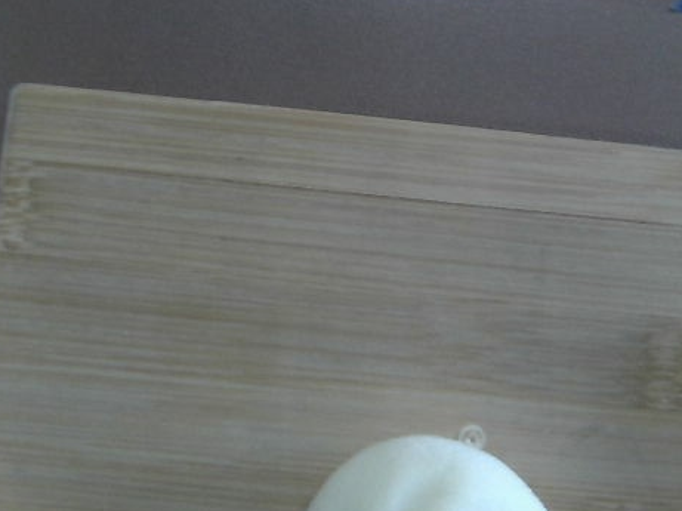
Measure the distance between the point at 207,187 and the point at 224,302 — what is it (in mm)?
29

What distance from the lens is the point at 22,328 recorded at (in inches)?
6.59

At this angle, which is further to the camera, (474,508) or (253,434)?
(253,434)

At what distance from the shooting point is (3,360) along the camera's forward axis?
16.7 centimetres

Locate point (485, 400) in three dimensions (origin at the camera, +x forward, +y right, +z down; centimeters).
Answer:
(16.8, 3.5, 3.5)

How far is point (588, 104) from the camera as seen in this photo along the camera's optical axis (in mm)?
184

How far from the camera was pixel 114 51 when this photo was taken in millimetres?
184

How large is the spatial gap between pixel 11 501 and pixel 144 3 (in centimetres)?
12.9

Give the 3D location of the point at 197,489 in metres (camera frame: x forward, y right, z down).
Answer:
(0.167, -0.034, 0.055)

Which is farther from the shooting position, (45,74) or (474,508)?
(45,74)

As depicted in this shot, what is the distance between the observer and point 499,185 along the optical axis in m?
0.169

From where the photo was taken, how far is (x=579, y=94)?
18.4cm

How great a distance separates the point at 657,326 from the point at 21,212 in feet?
0.518

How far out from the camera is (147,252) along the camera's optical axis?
16.8 cm

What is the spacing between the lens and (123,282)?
16.8cm

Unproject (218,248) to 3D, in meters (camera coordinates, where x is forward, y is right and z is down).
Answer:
(0.168, -0.030, -0.002)

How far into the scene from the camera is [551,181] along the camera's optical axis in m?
0.169

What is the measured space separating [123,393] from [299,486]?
4.8 cm

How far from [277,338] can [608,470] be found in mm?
87

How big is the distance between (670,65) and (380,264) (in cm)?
10.0
